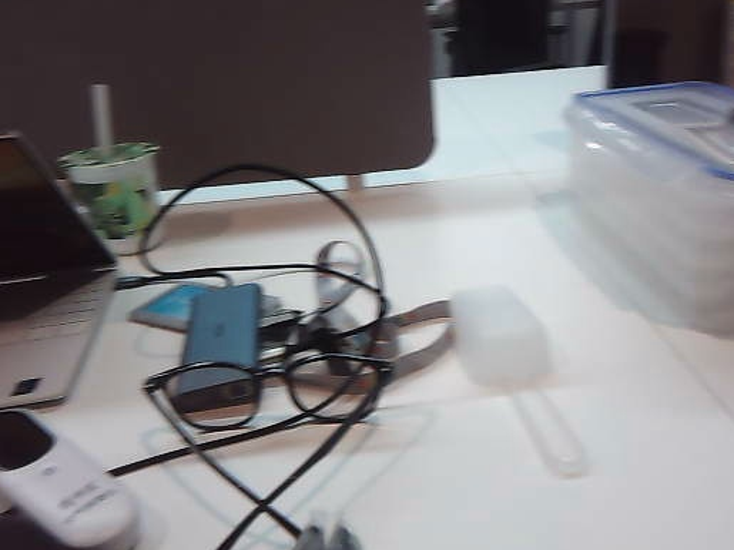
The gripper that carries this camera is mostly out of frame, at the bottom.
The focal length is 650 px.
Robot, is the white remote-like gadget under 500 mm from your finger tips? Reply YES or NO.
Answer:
YES
